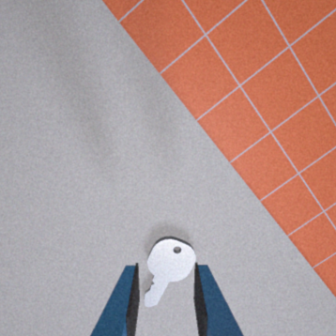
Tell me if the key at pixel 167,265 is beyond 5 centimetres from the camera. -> yes
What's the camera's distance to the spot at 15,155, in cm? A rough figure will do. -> Approximately 11 centimetres.
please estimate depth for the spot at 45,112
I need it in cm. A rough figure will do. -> Maybe 11 centimetres.
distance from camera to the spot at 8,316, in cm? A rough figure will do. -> 13 centimetres from the camera.
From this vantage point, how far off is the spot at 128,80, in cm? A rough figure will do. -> Somewhere near 10 centimetres.
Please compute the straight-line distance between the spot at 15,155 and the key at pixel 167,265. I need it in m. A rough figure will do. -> I get 0.08 metres.
